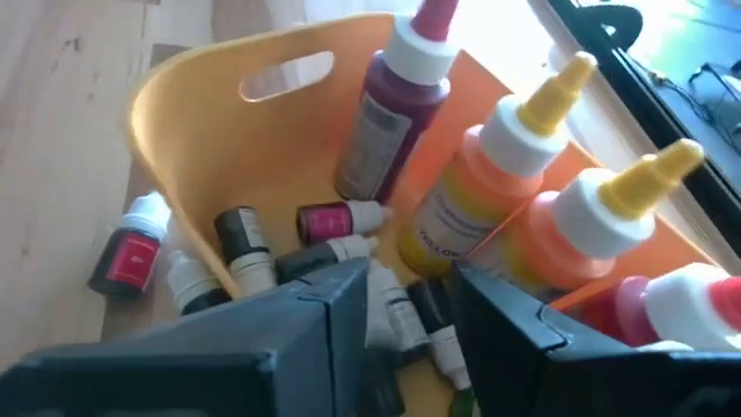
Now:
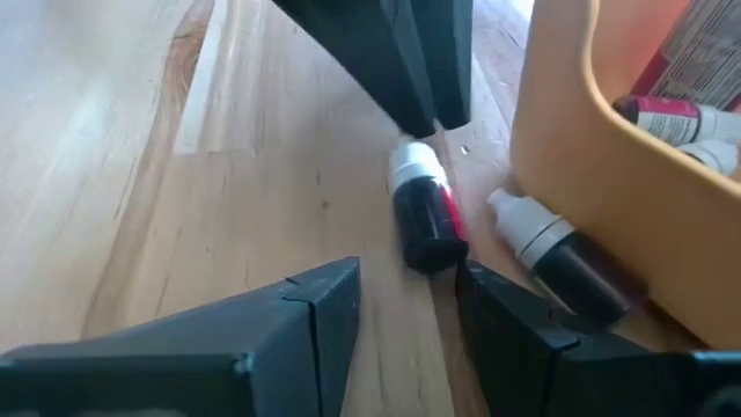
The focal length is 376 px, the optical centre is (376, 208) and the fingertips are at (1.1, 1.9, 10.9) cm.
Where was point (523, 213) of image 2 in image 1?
[186, 271]
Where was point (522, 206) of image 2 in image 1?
[188, 266]
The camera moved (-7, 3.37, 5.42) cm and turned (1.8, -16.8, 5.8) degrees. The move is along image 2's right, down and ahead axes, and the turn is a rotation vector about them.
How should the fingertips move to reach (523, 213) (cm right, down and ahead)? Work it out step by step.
Match in image 1: (186, 271)
Lens distortion: small
Corrected for the turn = (186, 271) rotated by (-1.8, 16.8, -5.8) degrees = (316, 289)
Disparity in x = 316 − 523 = -207 px
Pixels from centre = 316 − 376 = -60 px
Depth = (focal length × move right − pixels from centre × move ahead) / disparity = (376 × (-7) − (-60) × 5.42) / (-207) = (-2632 − (-325.2)) / (-207) = -2306.8 / (-207) = 11.1 cm
Right of the camera = (x − centre x) × depth / focal length = (523 − 376) × 11.1 / 376 = 4.3 cm
Down from the camera = (y − centre y) × depth / focal length = (213 − 208) × 11.1 / 376 = 0.1 cm
Offset = (right, down, depth) − fingertips = (4.3, 0.1, 11.1) − (1.1, 1.9, 10.9) = (3.2, -1.8, 0.2) cm
If I closed now, would that point be between the fingertips? maybe
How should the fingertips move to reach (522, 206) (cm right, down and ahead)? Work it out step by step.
Match in image 1: (188, 266)
Lens distortion: small
Corrected for the turn = (188, 266) rotated by (-1.8, 16.8, -5.8) degrees = (317, 284)
Disparity in x = 317 − 522 = -205 px
Pixels from centre = 317 − 376 = -59 px
Depth = (focal length × move right − pixels from centre × move ahead) / disparity = (376 × (-7) − (-59) × 5.42) / (-205) = (-2632 − (-319.78)) / (-205) = -2312.22 / (-205) = 11.3 cm
Right of the camera = (x − centre x) × depth / focal length = (522 − 376) × 11.3 / 376 = 4.4 cm
Down from the camera = (y − centre y) × depth / focal length = (206 − 208) × 11.3 / 376 = -0.1 cm
Offset = (right, down, depth) − fingertips = (4.4, -0.1, 11.3) − (1.1, 1.9, 10.9) = (3.3, -2.0, 0.4) cm
If I closed now, would that point be between the fingertips? maybe
